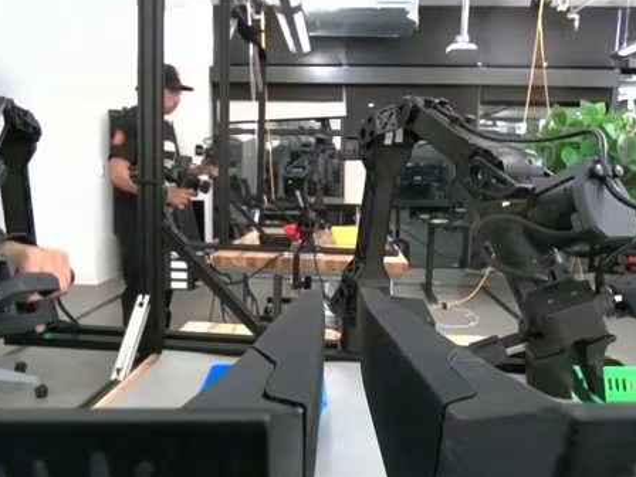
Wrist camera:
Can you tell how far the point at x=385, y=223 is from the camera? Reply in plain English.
The photo places the point at x=385, y=223 at a depth of 0.74m.

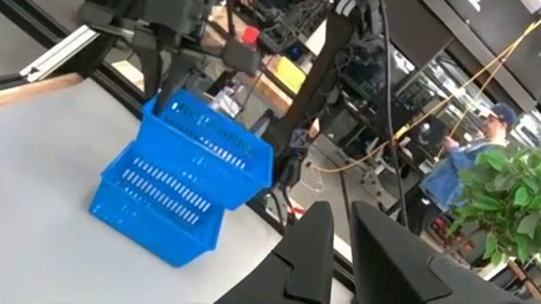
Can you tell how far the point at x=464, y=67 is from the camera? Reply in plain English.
The photo places the point at x=464, y=67 at a depth of 4.16m.

